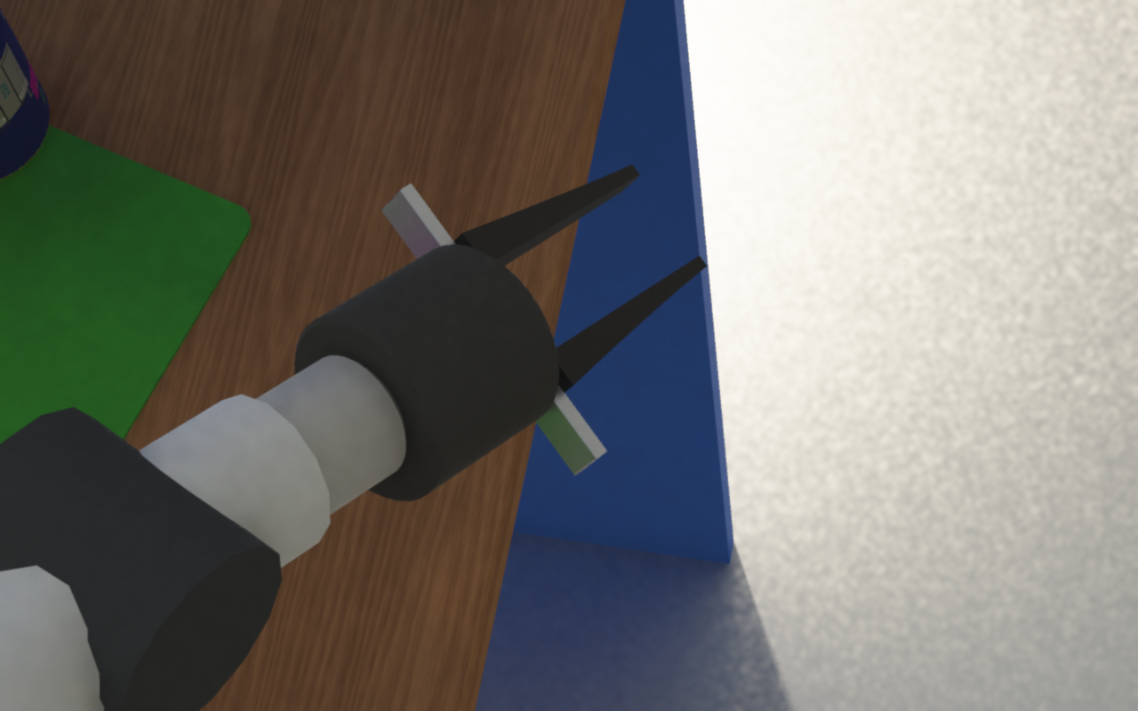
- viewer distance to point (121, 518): 0.81 meters
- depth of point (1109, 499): 2.13 meters
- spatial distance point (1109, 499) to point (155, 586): 1.44 meters
